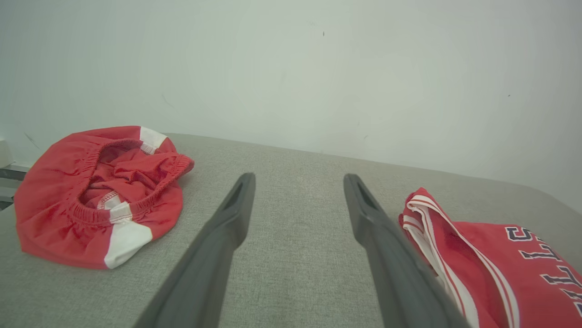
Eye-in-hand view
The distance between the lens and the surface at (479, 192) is 42.1 centimetres.
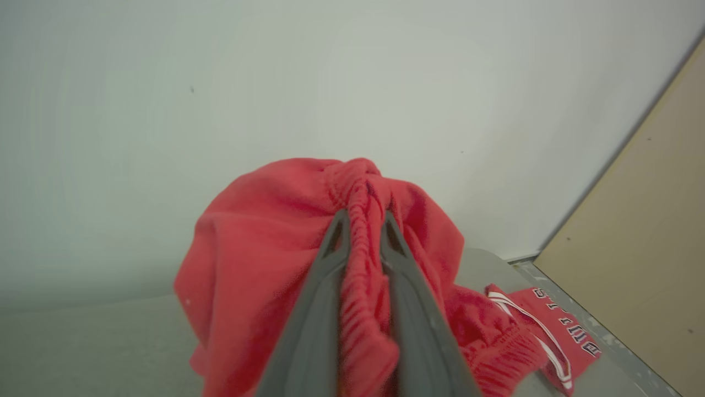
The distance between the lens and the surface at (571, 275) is 117.0 centimetres.
